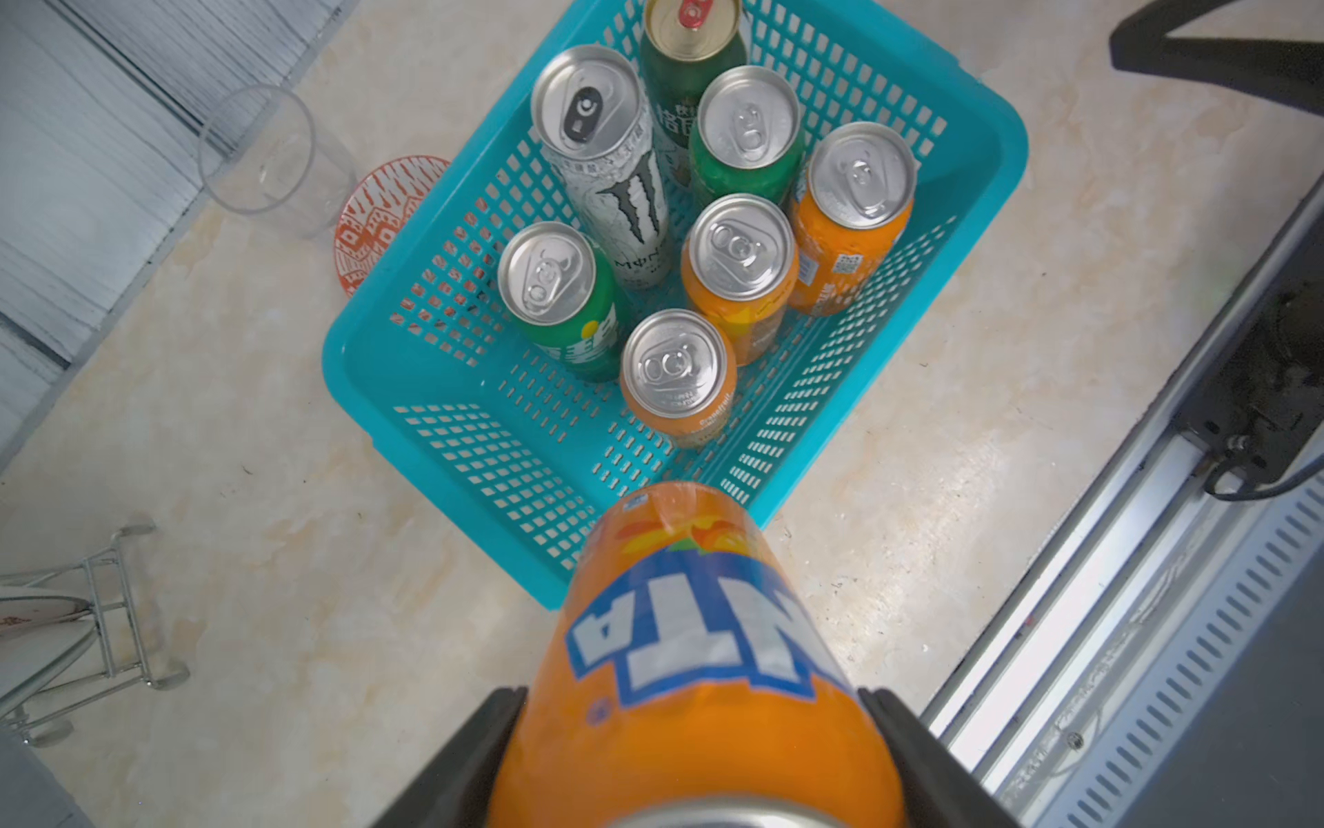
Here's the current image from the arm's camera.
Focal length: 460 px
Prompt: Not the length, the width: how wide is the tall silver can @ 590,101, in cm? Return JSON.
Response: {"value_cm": 4.9}

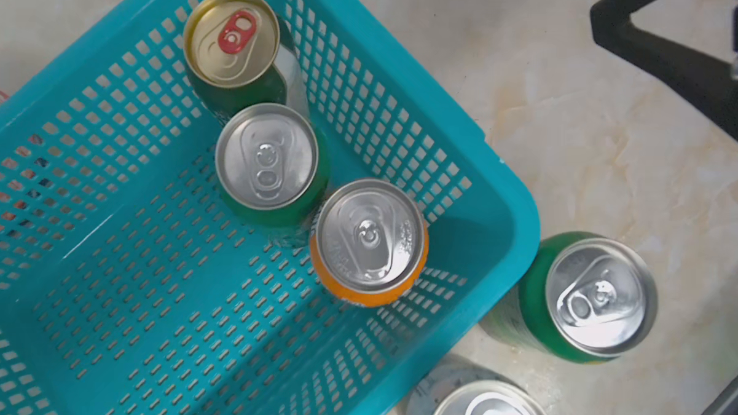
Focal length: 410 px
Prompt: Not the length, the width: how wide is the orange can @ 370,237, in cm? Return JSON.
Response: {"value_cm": 5.7}

